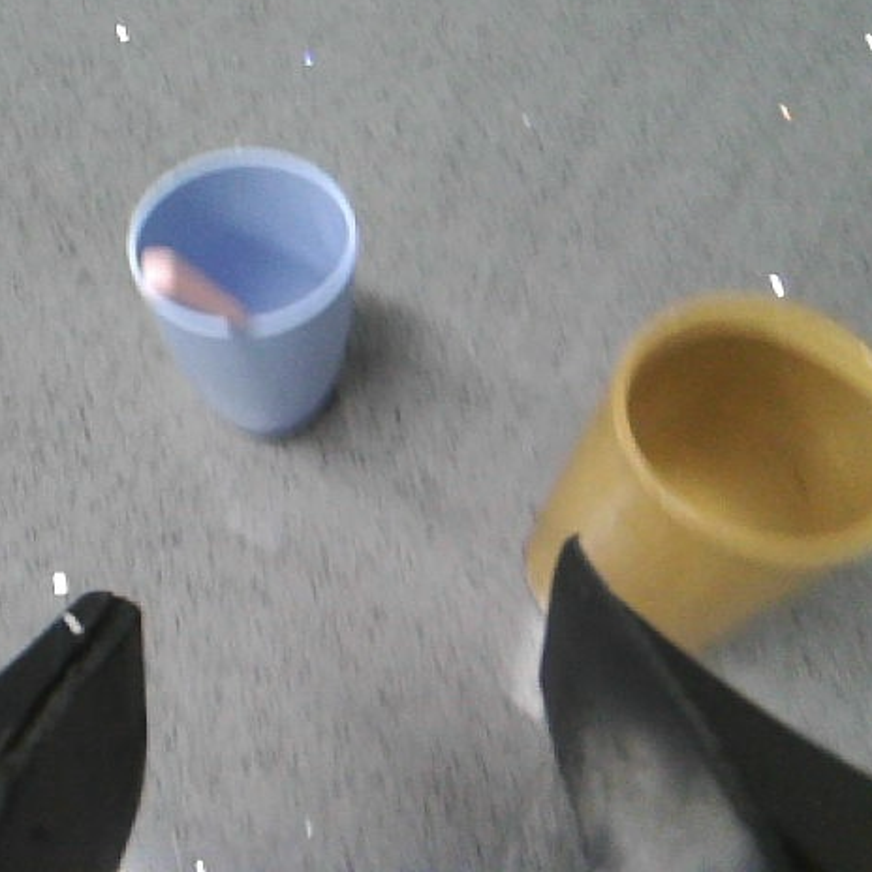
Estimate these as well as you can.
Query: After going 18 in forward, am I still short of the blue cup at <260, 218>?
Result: no
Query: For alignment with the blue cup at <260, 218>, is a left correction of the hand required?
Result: yes
